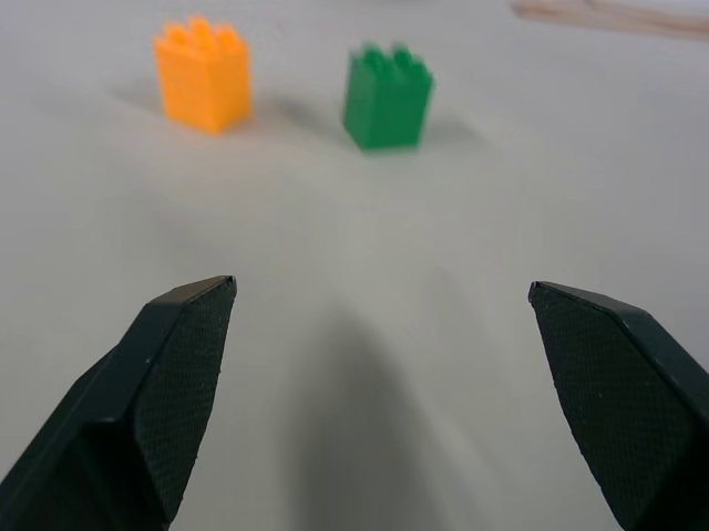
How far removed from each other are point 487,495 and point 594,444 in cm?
4.3

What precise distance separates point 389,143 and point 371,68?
1.43 inches

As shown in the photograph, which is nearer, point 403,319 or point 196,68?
point 403,319

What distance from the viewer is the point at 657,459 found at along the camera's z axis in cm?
6.2

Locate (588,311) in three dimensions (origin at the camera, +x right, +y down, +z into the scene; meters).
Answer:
(0.043, 0.008, 0.080)

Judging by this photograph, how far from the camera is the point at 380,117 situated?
0.688 ft

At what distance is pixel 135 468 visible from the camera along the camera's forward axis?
0.196ft

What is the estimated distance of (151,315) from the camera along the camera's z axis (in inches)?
2.83

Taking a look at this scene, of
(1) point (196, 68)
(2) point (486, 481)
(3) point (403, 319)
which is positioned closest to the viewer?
(2) point (486, 481)

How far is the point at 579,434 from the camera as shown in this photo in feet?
0.263

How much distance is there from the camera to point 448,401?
0.125 m

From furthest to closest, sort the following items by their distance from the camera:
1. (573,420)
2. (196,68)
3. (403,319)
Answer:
(196,68) > (403,319) > (573,420)

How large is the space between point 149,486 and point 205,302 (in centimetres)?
3.3

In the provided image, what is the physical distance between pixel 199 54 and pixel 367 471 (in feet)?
0.597

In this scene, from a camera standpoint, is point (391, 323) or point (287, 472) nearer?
point (287, 472)

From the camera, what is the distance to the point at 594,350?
77 mm

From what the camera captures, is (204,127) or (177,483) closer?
(177,483)

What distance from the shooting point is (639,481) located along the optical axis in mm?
65

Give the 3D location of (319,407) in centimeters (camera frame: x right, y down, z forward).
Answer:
(-1.0, 3.9, 12.0)

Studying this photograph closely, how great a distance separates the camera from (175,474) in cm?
6.8

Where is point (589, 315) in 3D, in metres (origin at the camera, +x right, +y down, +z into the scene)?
(0.043, 0.009, 0.079)
